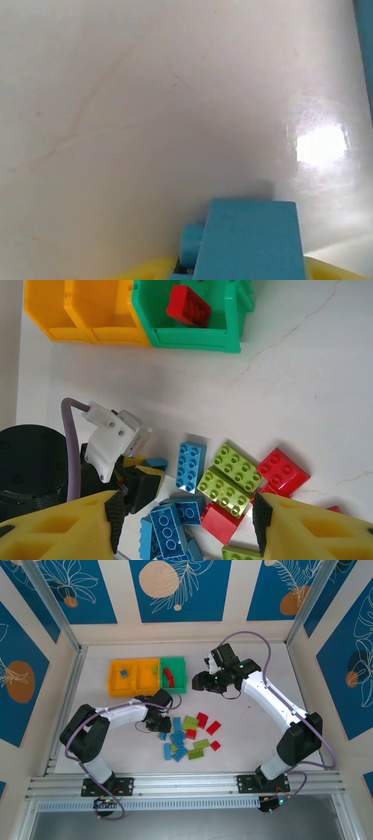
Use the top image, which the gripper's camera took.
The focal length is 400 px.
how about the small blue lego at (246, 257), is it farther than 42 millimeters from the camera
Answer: Yes.
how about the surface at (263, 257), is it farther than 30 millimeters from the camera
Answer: Yes.
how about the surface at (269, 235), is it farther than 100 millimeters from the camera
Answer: No.
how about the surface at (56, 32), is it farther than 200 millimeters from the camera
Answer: No.
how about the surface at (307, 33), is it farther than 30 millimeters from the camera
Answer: Yes.
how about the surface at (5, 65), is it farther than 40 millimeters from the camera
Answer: Yes.
